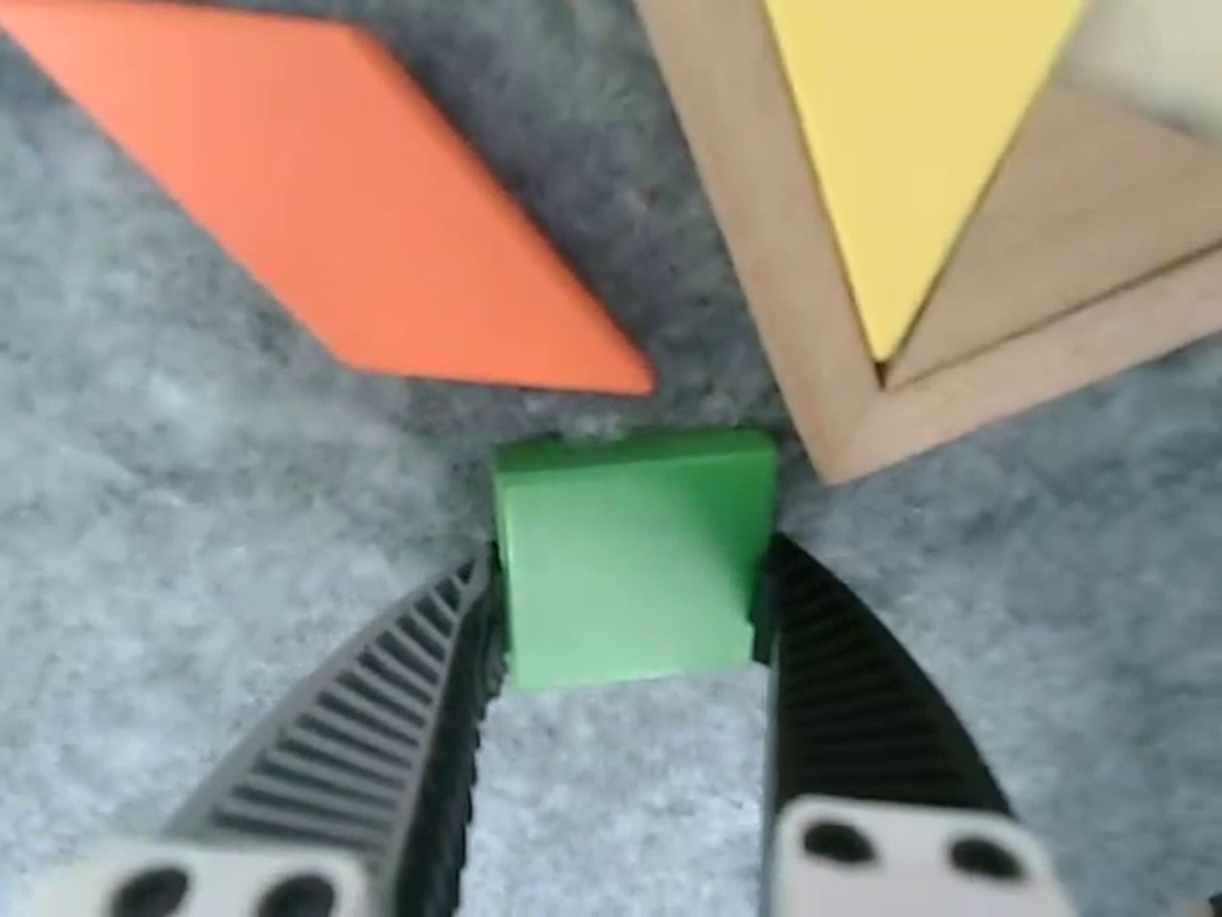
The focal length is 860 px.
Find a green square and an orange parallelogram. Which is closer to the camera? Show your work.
Green square: pixel (631, 554), depth ≈ 10.9 cm
Orange parallelogram: pixel (346, 213), depth ≈ 8.8 cm
Compare the depths: 8.8 < 10.9
Closer to the camera: orange parallelogram
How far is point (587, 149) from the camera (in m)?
0.096
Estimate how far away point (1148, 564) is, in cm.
12.9
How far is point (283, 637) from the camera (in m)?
0.123
